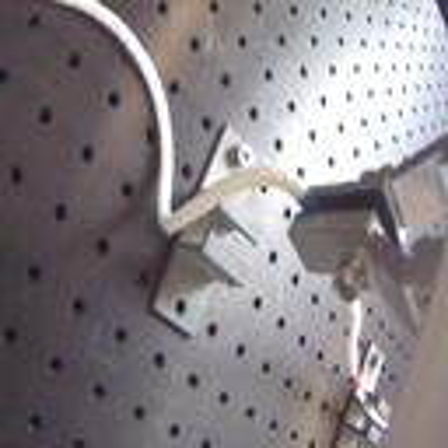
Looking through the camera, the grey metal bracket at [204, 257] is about 6.9 in away.
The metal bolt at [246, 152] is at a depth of 8.2 in.
